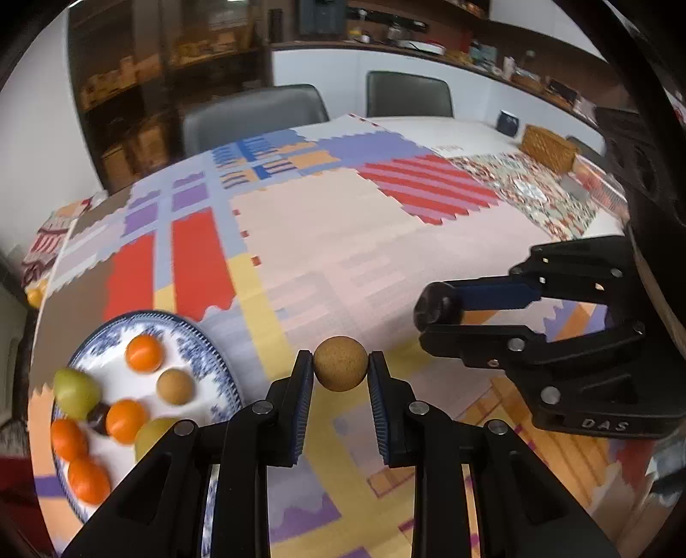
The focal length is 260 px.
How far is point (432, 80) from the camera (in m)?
0.710
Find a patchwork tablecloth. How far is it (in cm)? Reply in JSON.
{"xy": [364, 239], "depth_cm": 27.0}
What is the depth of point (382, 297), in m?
0.224
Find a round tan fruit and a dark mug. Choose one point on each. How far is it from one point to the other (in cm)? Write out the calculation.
Round tan fruit: pixel (340, 362), depth ≈ 11.1 cm
Dark mug: pixel (507, 122), depth ≈ 65.0 cm
Difference across the image ≈ 87.1 cm
Depth difference = 65.0 − 11.1 = 53.9 cm
Total distance = √(difference across the image² + depth difference²) = √(87.1² + 53.9²) = 102.4 cm
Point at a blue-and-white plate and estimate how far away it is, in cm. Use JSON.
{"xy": [206, 347], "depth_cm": 17.4}
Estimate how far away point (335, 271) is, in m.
0.240
